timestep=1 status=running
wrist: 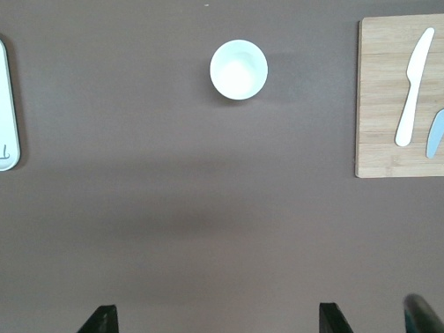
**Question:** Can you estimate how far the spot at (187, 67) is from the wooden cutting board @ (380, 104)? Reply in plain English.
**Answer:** The vector from the wooden cutting board @ (380, 104) to the spot at (187, 67) has a length of 30.0 centimeters.

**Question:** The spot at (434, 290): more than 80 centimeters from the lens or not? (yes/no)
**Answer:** No

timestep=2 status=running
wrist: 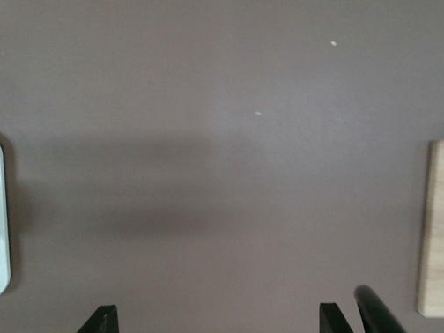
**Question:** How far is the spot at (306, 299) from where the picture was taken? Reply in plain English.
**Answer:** The spot at (306, 299) is at a depth of 44.8 centimeters.

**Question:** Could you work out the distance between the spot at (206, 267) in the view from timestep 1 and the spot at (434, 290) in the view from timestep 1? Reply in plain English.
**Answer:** The estimated distance from the spot at (434, 290) in the view from timestep 1 to the spot at (206, 267) in the view from timestep 1 is 39.4 centimeters.

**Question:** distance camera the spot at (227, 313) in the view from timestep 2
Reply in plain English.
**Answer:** The spot at (227, 313) in the view from timestep 2 appears at a camera distance of 45.3 centimeters.

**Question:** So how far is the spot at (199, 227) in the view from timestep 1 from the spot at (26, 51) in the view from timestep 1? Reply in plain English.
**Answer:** The estimated distance from the spot at (26, 51) in the view from timestep 1 to the spot at (199, 227) in the view from timestep 1 is 39.4 centimeters.

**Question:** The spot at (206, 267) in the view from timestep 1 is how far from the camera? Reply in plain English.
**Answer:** The distance between the camera and the spot at (206, 267) in the view from timestep 1 comes out to 58.4 centimeters.

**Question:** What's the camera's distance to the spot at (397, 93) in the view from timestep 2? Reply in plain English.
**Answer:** The photo places the spot at (397, 93) in the view from timestep 2 at a depth of 42.4 centimeters.

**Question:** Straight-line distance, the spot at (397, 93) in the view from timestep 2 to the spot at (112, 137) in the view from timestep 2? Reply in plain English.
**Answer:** The actual distance between the spot at (397, 93) in the view from timestep 2 and the spot at (112, 137) in the view from timestep 2 is close to 36.4 centimeters.

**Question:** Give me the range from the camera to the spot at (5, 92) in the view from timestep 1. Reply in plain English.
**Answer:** The z-distance from the camera to the spot at (5, 92) in the view from timestep 1 is 56.9 centimeters.

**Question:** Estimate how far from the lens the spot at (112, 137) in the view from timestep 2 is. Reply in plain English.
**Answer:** Seen from the camera, the spot at (112, 137) in the view from timestep 2 lies at a depth of 43.9 centimeters.

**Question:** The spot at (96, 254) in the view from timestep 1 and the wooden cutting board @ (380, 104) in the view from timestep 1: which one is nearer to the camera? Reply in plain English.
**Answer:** Comparing the spot at (96, 254) in the view from timestep 1 with the wooden cutting board @ (380, 104) in the view from timestep 1, the nearer to the camera is the wooden cutting board @ (380, 104) in the view from timestep 1.

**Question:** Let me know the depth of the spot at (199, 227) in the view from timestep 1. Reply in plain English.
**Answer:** By my estimate, the spot at (199, 227) in the view from timestep 1 is 57.5 centimeters from the camera.

